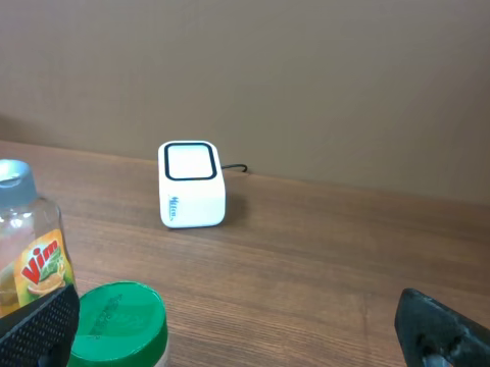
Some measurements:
| the white scanner along-axis offset from the gripper tips | 335 millimetres |
| the white scanner horizontal offset from tool tip | 64 millimetres to the left |
